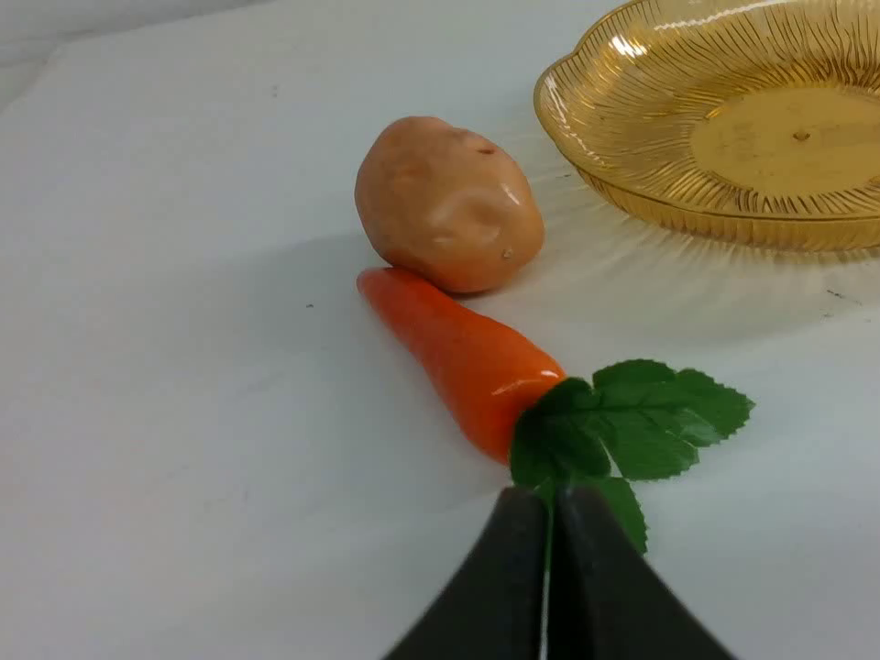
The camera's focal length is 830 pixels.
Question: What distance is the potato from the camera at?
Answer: The camera is 32.5cm from the potato.

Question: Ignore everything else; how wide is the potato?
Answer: 8.2cm, roughly.

